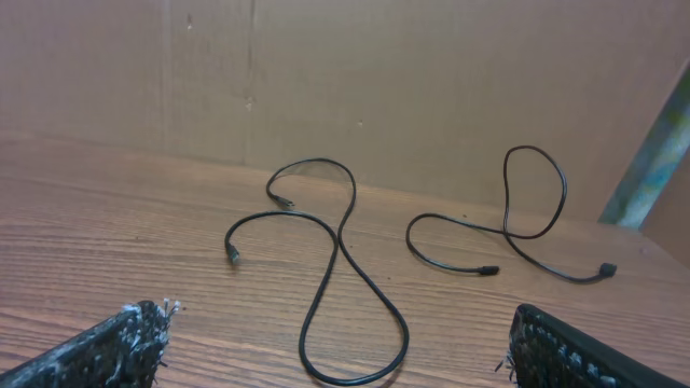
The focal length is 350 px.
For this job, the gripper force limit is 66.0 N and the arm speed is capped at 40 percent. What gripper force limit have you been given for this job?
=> The gripper force limit for this job is 66.0 N.
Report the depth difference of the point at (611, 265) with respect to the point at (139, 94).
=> -10.0 cm.
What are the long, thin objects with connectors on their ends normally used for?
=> They are normally used to connect electronic devices so that power or data can pass between them.
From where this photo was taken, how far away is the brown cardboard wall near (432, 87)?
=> 56.5 cm.
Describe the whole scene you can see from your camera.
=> Two black cables lie loosely curved on a brown wood-grain surface, with a plain brown panel standing behind them. Two dark gripper fingers reach in from the lower left and lower right corners. A strip with bluish and greenish tones is visible at the right edge.
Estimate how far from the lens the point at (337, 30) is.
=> 53.9 cm.
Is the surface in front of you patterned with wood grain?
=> Yes, the surface has a brown wood-grain pattern.
